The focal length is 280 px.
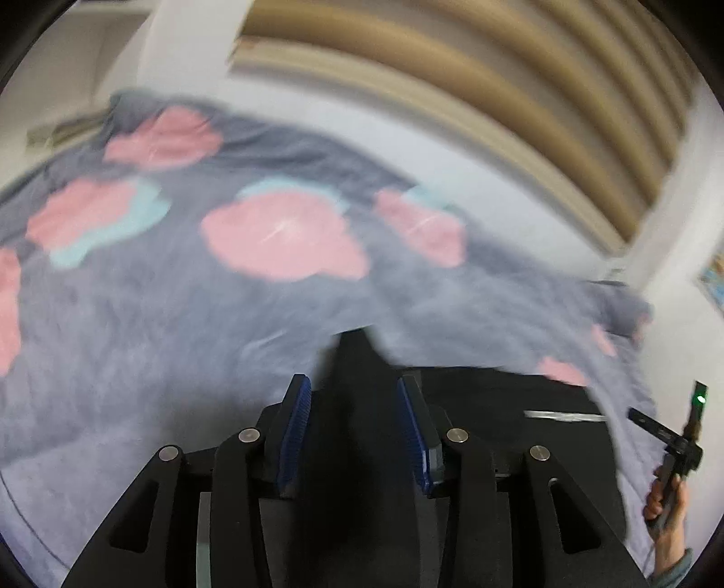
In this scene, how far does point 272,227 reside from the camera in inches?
14.43

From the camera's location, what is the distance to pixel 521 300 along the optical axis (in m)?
0.564

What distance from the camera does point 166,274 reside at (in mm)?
257

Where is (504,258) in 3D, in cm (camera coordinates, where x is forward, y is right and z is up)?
(62.4, 37.5, 12.9)

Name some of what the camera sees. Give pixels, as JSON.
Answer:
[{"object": "black garment", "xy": [498, 398]}]

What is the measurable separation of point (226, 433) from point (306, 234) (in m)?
0.286

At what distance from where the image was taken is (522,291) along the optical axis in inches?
23.46

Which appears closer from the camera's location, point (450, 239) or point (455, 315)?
point (455, 315)

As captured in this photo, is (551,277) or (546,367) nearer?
(546,367)

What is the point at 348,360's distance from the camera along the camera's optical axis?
283mm

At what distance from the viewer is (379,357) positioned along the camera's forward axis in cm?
30.3

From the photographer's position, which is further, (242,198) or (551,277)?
(551,277)

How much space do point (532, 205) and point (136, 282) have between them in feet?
2.987

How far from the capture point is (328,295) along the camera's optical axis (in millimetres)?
330

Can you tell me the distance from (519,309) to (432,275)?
0.238 metres

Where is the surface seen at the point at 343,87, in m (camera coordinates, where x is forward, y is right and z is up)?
(0.483, -0.027, 0.498)

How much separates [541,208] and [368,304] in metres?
0.690

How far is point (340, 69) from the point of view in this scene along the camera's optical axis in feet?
1.414
